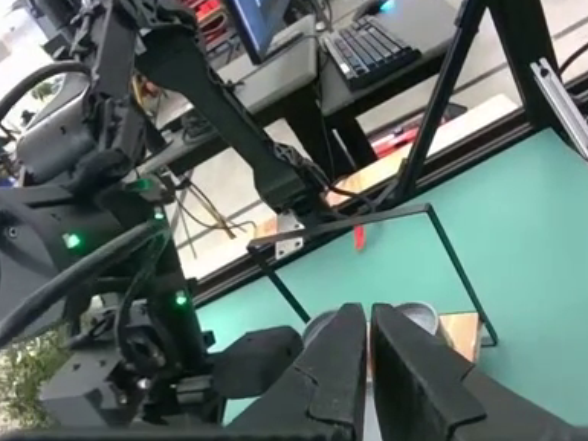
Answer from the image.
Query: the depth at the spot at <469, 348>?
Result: Approx. 42.9cm
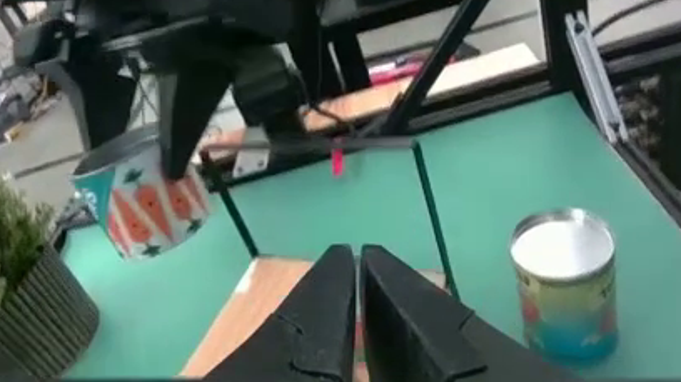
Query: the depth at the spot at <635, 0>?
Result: Approx. 266.5cm
